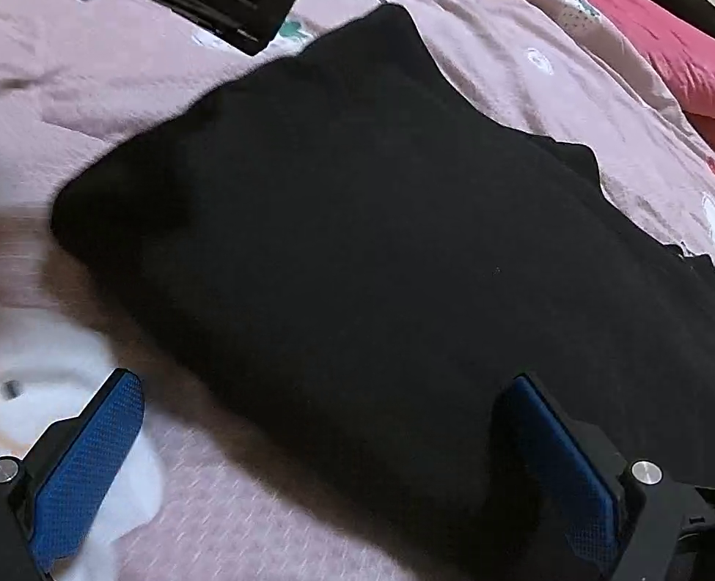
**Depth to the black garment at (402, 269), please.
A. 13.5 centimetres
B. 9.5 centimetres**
A

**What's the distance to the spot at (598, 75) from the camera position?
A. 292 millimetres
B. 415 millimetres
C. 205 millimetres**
B

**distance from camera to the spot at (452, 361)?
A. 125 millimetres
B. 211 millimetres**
A

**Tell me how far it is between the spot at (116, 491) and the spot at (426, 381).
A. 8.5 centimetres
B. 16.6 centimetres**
A

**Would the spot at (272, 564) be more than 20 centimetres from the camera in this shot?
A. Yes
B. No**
B

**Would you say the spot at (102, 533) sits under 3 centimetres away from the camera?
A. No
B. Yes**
A

